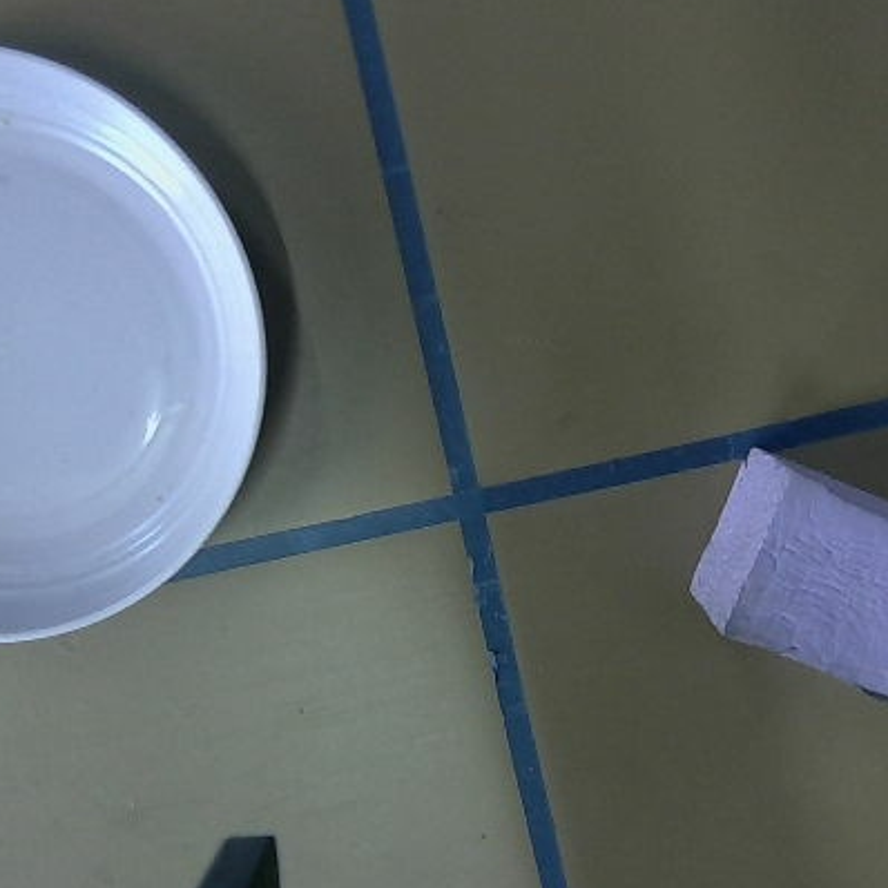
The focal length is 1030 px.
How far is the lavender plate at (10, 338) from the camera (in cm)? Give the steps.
Real size ~ 19.3 cm
Edge pixels: (26, 54), (26, 639)
Apparent size = 639 - 54 = 585 px
Depth = focal length * real size / apparent size = 1030 * 19.3 / 585 = 34.0 cm
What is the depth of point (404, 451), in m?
0.372
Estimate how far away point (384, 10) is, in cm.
34.8
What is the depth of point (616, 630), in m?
0.384
